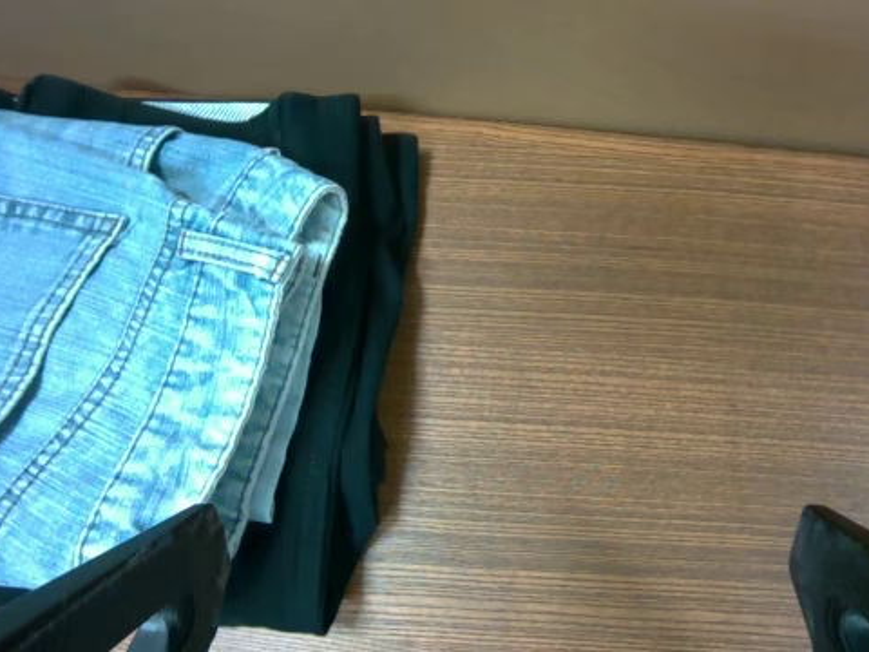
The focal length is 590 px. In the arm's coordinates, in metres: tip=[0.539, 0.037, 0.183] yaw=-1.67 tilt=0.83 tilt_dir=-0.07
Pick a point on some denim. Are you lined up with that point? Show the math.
Denim: pixel (136, 241)
Going straight down, the gripper lands at: (522, 548)
Offset right in the image ≈ -0.172 m
Offset up in the image ≈ 0.125 m
Image right, in the arm's axes = (cos(yaw), sin(yaw)) = (cos(-1.67), sin(-1.67)) = (-0.099, -0.995)
Image up, in the arm's axes = (-sin(yaw), cos(yaw)) = (0.995, -0.099)
Move = offset right × image right + offset up × image up = -0.172 × (-0.099, -0.995) + 0.125 × (0.995, -0.099) = (0.141, 0.159) m
Goal = tip + move = (0.539, 0.037) + (0.141, 0.159) = (0.680, 0.196) m
Distance to move = √(0.141² + 0.159²) = 0.213 m
Lined up (within 0.02 m)? 0.213 ≥ 0.02, so no
